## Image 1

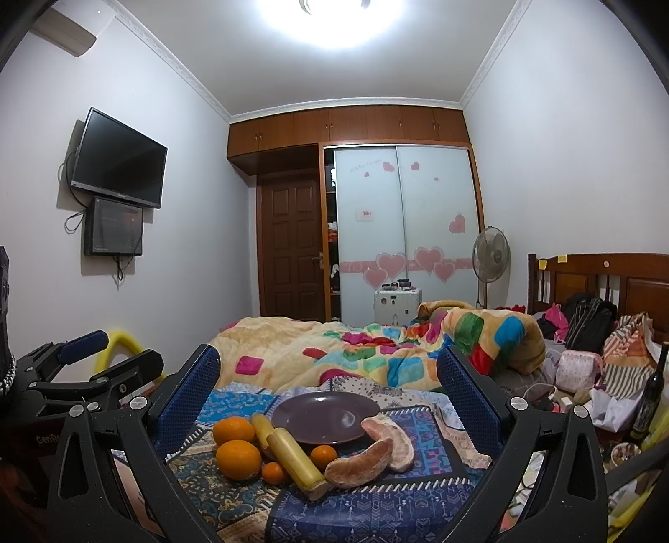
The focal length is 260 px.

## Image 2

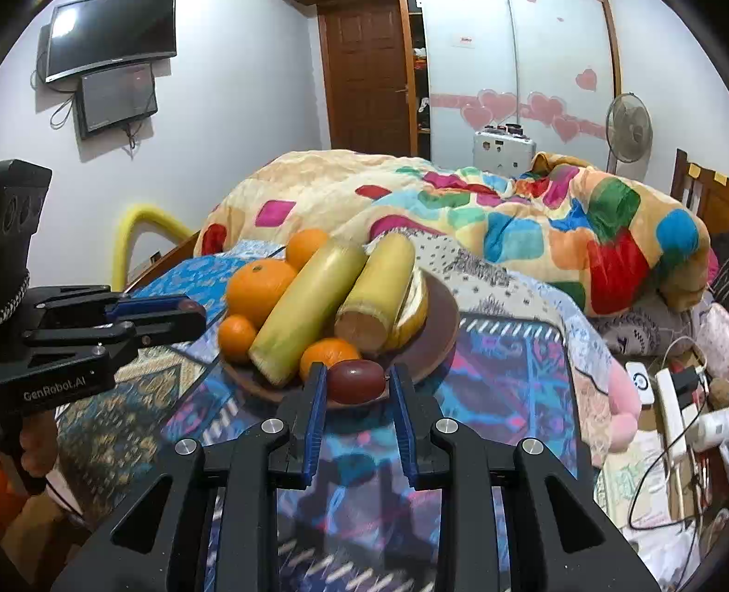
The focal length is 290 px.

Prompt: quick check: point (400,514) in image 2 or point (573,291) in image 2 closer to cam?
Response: Point (400,514) in image 2

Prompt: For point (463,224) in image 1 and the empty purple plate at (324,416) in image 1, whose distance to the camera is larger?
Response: Point (463,224) in image 1

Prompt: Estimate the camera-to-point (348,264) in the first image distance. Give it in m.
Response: 2.36 metres

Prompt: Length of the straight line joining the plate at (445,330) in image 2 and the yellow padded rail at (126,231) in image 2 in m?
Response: 1.35 metres

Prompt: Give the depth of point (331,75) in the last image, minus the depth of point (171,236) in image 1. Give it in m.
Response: 0.49 metres

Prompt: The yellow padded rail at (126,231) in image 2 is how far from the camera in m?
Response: 0.92 metres

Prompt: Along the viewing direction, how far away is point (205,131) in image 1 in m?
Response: 1.95 metres

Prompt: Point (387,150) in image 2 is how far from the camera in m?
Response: 2.42 metres

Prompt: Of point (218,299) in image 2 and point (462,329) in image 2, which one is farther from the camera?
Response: Point (218,299) in image 2

